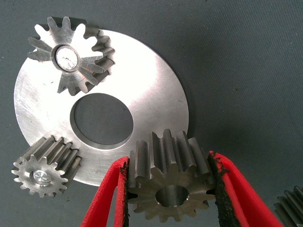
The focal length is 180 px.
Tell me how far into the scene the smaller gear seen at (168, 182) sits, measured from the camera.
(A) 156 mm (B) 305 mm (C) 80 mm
(C)
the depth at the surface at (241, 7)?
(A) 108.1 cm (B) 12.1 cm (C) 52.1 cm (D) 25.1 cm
(B)
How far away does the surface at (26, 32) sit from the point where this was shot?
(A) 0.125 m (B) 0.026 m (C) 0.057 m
(A)
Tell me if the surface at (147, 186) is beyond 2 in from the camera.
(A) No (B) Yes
(B)
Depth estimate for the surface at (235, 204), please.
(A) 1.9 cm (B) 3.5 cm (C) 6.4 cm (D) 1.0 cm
(C)
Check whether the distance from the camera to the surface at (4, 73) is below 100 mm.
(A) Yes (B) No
(B)
